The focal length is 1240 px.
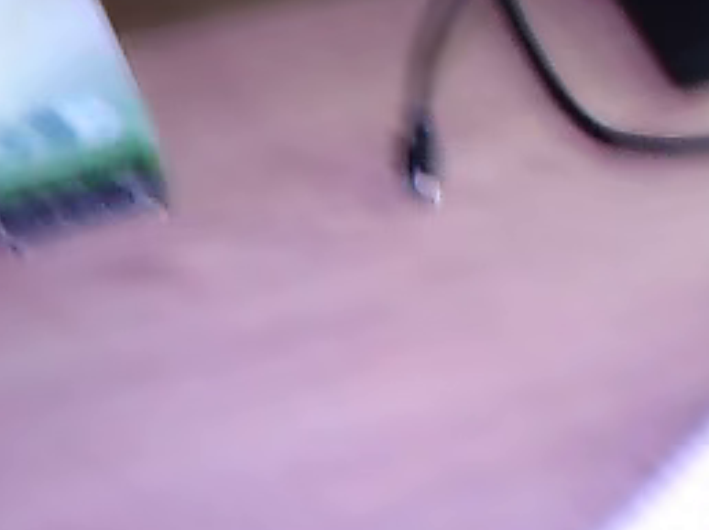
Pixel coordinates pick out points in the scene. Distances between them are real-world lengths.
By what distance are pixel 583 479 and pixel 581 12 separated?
0.18 metres

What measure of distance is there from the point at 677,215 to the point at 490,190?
5.4 centimetres

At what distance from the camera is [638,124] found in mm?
381

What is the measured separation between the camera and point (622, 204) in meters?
0.36

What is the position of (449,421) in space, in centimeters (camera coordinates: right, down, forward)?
(2.4, 4.0, 31.3)

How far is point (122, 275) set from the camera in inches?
13.95

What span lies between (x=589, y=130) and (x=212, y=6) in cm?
13.8

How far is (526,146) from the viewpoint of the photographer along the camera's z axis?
0.38 metres

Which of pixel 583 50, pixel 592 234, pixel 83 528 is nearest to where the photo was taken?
pixel 83 528

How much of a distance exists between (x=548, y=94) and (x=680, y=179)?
0.05 metres

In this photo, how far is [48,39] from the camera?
36.7 cm

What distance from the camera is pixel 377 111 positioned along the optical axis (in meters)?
0.39

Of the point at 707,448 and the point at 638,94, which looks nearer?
the point at 707,448

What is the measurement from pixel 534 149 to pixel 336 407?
10.9cm

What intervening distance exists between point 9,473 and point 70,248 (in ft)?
0.25

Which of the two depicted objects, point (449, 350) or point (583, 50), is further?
point (583, 50)

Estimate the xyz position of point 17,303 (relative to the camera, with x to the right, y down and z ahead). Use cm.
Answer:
(-9.3, 1.1, 35.0)

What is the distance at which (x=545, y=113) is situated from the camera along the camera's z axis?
38.7 cm

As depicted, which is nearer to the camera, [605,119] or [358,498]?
[358,498]

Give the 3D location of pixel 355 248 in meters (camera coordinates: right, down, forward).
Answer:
(0.000, -0.005, 0.355)

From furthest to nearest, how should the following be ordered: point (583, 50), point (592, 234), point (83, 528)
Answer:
point (583, 50), point (592, 234), point (83, 528)

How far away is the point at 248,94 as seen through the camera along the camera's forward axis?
0.40 meters

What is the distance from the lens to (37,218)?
0.36 meters
